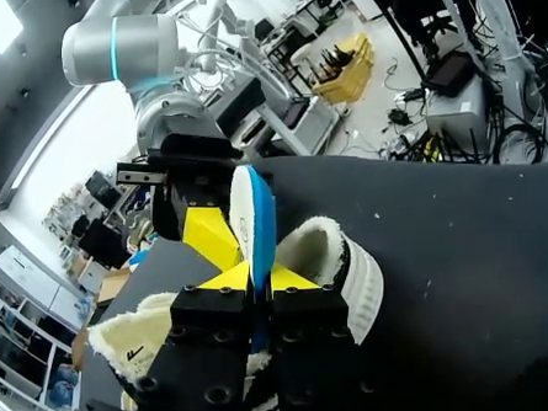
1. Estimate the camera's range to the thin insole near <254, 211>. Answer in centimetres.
Roughly 10.3 centimetres
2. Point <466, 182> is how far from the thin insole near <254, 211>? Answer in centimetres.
Roughly 15.0 centimetres
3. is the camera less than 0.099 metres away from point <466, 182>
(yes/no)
No
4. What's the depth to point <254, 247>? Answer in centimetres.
Roughly 10.3 centimetres
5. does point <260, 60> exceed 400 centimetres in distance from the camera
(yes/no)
No
